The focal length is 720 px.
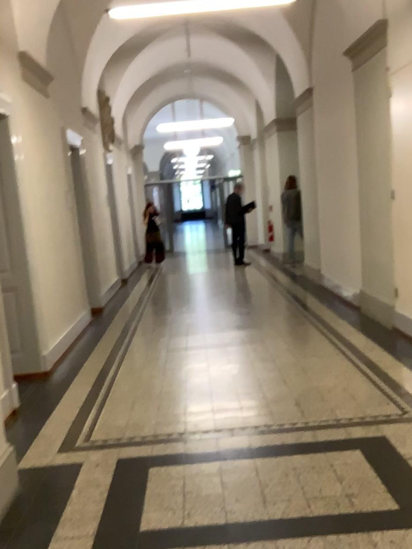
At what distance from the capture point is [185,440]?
442 cm

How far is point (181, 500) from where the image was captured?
11.5 ft

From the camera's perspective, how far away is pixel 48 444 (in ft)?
14.9

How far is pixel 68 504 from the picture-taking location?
3589mm

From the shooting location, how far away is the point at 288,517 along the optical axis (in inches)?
127

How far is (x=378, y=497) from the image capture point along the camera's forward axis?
3362mm
